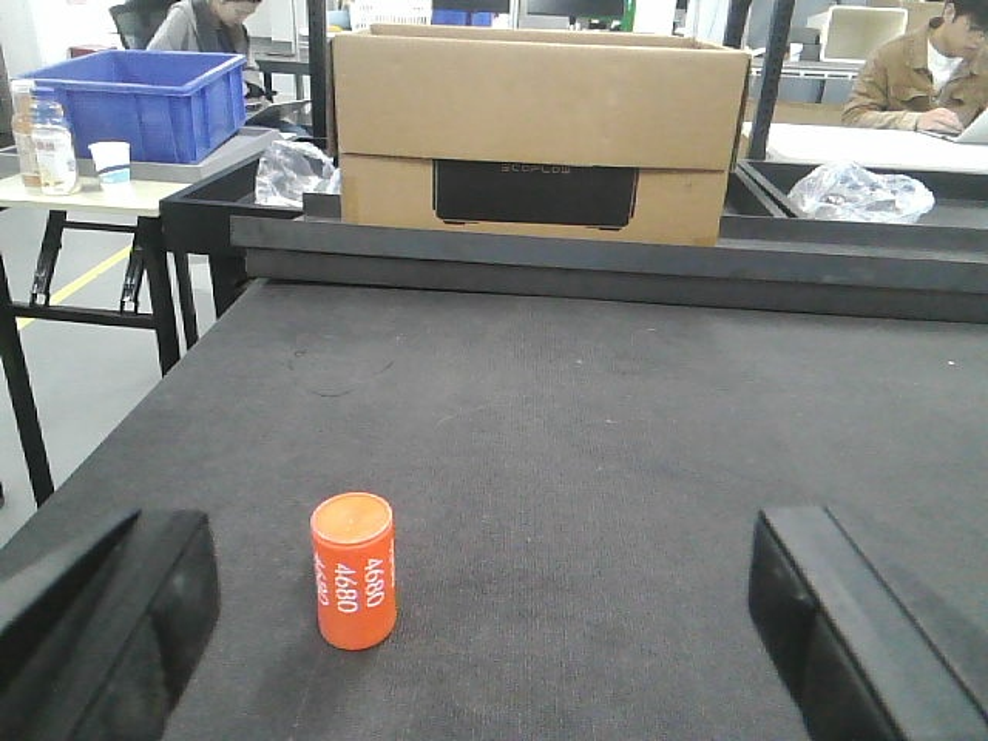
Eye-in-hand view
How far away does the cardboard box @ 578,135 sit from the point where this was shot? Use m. 0.891 m.
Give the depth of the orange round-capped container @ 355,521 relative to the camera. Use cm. 43.5 cm.
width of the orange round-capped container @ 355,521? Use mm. 44 mm.
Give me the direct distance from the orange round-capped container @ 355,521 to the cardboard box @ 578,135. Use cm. 59.8 cm.
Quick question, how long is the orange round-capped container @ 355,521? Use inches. 3.5 in.
